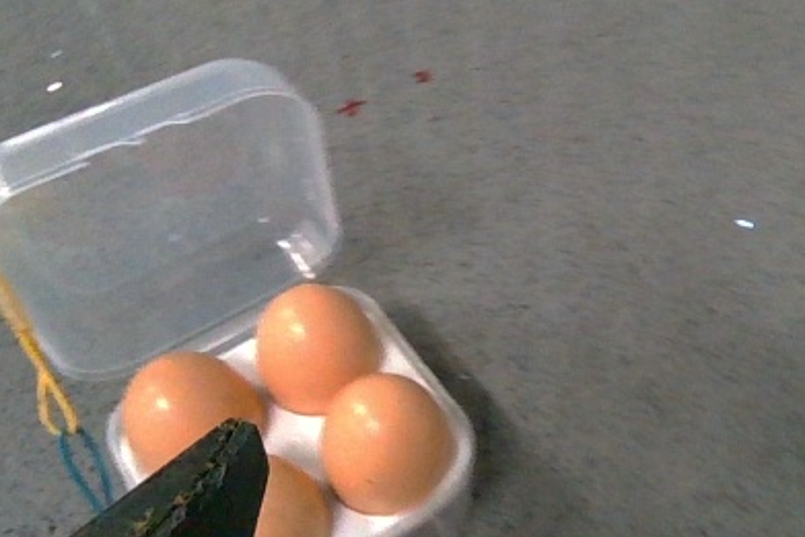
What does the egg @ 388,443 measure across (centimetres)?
3.9cm or so.
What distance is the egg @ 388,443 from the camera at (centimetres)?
I'd say 24.7cm.
